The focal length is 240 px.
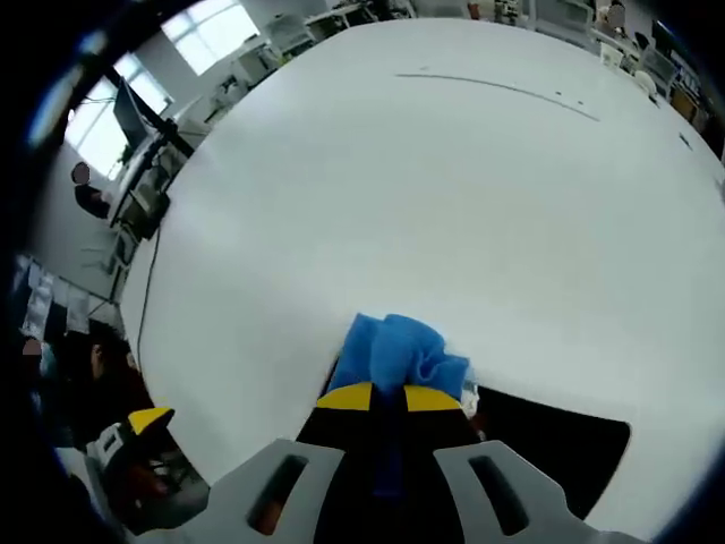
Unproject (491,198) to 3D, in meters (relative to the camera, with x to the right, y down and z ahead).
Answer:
(0.088, -0.059, 0.161)

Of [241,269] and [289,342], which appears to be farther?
[241,269]

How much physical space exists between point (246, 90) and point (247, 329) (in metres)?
4.970

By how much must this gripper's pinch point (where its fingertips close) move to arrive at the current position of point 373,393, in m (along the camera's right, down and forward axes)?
(-0.012, -0.003, -0.030)

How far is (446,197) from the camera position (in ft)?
0.559

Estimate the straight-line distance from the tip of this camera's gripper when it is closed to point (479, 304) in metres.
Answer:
0.067

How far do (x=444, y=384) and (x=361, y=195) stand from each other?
155 millimetres

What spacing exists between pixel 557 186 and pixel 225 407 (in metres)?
0.347

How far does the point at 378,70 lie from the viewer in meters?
0.285

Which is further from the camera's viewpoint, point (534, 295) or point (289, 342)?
point (289, 342)

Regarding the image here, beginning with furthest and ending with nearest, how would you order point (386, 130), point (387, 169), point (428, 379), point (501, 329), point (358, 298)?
point (386, 130) → point (387, 169) → point (358, 298) → point (501, 329) → point (428, 379)

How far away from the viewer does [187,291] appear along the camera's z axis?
21.8cm

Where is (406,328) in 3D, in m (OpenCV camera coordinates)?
(0.015, 0.026, 0.116)

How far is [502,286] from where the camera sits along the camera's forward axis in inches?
5.47

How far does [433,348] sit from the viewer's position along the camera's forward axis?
0.376 feet

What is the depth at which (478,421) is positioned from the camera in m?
0.111

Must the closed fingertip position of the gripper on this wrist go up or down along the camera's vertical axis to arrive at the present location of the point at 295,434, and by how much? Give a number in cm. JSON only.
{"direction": "down", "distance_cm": 5.9}

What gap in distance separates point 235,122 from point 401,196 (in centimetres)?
45.4

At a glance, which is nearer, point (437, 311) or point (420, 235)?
point (437, 311)

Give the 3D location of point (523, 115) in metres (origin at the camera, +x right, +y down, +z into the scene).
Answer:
(0.167, -0.182, 0.184)

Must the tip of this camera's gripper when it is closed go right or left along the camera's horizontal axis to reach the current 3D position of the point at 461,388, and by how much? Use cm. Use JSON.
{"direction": "right", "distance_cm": 3.2}

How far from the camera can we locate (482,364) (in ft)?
0.416

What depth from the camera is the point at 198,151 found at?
38.2 centimetres

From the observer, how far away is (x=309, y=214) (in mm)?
199

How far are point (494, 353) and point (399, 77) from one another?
1.199 ft

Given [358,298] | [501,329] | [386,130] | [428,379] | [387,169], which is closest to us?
[428,379]

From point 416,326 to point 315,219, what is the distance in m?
0.129
